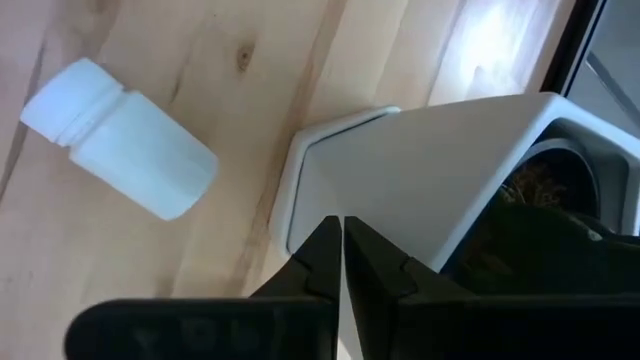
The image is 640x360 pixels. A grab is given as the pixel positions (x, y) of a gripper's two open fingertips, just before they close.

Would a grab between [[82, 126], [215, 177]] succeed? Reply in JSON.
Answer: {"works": false, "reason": "finger_hits_object"}

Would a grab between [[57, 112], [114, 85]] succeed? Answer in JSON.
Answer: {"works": false, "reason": "too_narrow"}

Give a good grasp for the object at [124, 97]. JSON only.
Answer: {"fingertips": [[90, 188], [177, 94]]}

